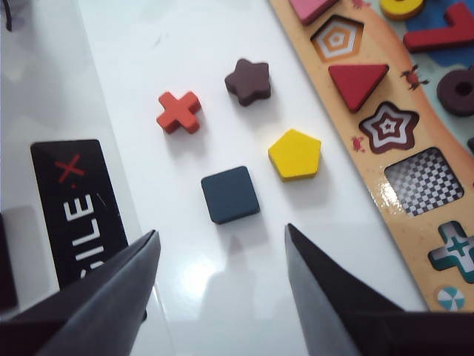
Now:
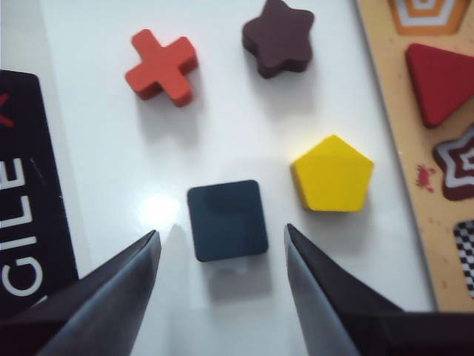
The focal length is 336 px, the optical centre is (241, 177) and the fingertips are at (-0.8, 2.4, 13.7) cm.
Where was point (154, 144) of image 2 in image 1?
[178, 160]
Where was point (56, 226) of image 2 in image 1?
[116, 237]
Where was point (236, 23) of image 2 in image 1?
[221, 79]
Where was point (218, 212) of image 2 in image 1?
[222, 189]
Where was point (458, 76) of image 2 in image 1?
[362, 77]
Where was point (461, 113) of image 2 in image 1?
[371, 99]
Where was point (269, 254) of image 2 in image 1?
[261, 213]
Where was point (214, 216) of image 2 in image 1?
[220, 191]
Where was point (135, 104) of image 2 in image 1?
[164, 137]
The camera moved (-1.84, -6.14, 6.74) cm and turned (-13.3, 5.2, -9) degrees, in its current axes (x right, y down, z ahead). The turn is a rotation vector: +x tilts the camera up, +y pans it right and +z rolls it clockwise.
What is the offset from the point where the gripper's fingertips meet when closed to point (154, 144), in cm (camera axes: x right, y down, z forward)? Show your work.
Match in image 1: (178, 160)
Lens distortion: small
Without the rotation = (178, 160) rotated by (13.3, -5.2, 9) degrees = (152, 65)
Parallax in y = 65 - 144 = -79 px
Pixels from centre = 65 - 177 = -112 px
Depth = (focal length · move down - pixels from centre · move ahead) / parallax = (336 · (-6.14) - (-112) · 6.74) / (-79) = (-2063.04 - (-754.88)) / (-79) = -1308.16 / (-79) = 16.6 cm
Right of the camera = (x - centre x) · depth / focal length = (154 - 241) · 16.6 / 336 = -4.3 cm
Down from the camera = (y - centre y) · depth / focal length = (144 - 177) · 16.6 / 336 = -1.6 cm
From the fingertips = (right, down, depth) - fingertips = (-4.3, -1.6, 16.6) - (-0.8, 2.4, 13.7) = (-3.5, -4.0, 2.9) cm
Is that point where the fingertips would close? no
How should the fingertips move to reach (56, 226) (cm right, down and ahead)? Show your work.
Match in image 1: (116, 237)
Lens distortion: small
Without the rotation = (116, 237) rotated by (13.3, -5.2, 9) degrees = (79, 136)
Parallax in y = 136 - 226 = -90 px
Pixels from centre = 136 - 177 = -41 px
Depth = (focal length · move down - pixels from centre · move ahead) / parallax = (336 · (-6.14) - (-41) · 6.74) / (-90) = (-2063.04 - (-276.34)) / (-90) = -1786.7 / (-90) = 19.9 cm
Right of the camera = (x - centre x) · depth / focal length = (56 - 241) · 19.9 / 336 = -11.0 cm
Down from the camera = (y - centre y) · depth / focal length = (226 - 177) · 19.9 / 336 = 2.9 cm
From the fingertips = (right, down, depth) - fingertips = (-11.0, 2.9, 19.9) - (-0.8, 2.4, 13.7) = (-10.2, 0.5, 6.2) cm
Is that point where the fingertips would close? no
